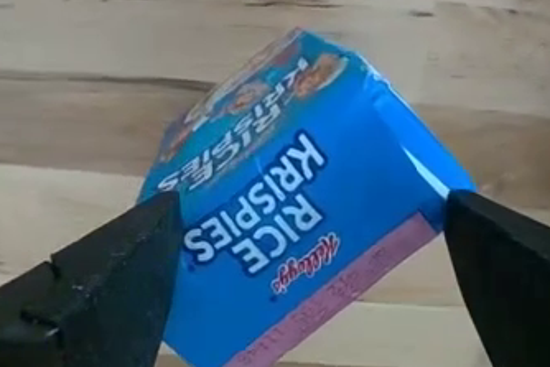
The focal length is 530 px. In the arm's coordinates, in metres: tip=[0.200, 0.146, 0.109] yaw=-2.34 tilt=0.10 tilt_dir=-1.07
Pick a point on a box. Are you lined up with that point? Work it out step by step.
Box: at (312, 171)
Where the gripper would land: (321, 212)
Offset right in the picture ≈ -0.002 m
Offset up in the picture ≈ 0.009 m
Picture right, in the arm's axes = (cos(yaw), sin(yaw)) = (cos(-2.34), sin(-2.34)) = (-0.696, -0.718)
Picture up, in the arm's axes = (-sin(yaw), cos(yaw)) = (0.718, -0.696)
Move = offset right × picture right + offset up × picture up = -0.002 × (-0.696, -0.718) + 0.009 × (0.718, -0.696) = (0.008, -0.005) m
Goal = tip + move = (0.200, 0.146) + (0.008, -0.005) = (0.208, 0.141) m
Distance to move = √(0.008² + (-0.005)²) = 0.009 m
Lined up (within 0.02 m)? 0.009 < 0.02, so yes
